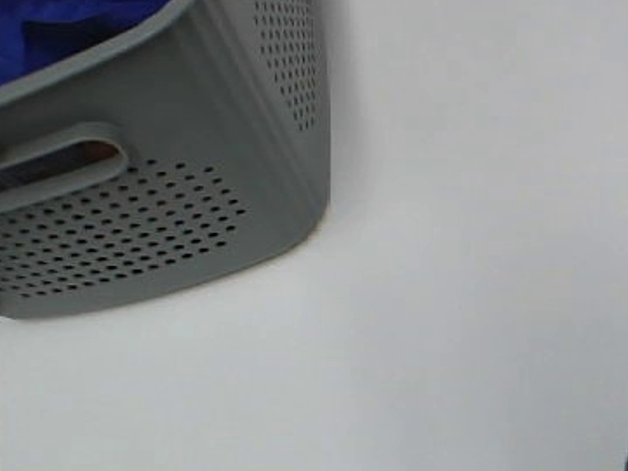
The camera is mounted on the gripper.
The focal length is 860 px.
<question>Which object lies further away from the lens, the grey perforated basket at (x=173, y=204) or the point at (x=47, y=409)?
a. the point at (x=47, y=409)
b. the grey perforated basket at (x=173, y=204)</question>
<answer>a.</answer>
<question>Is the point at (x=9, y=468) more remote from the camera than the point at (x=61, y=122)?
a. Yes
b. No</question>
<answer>a.</answer>
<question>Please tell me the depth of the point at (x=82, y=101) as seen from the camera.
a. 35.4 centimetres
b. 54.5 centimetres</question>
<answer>a.</answer>
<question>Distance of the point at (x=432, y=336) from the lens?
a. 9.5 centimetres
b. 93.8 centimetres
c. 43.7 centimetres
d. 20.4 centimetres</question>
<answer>c.</answer>
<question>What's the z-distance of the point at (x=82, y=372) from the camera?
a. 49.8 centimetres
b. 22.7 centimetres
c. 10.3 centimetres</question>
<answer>a.</answer>
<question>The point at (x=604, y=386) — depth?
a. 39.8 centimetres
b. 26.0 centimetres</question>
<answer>a.</answer>
